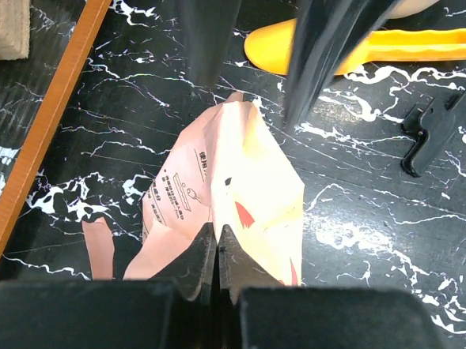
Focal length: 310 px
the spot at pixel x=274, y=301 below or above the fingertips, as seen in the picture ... below
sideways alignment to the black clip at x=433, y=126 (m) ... right 0.203
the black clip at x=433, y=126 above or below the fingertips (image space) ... above
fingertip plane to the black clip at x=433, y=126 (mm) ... 155
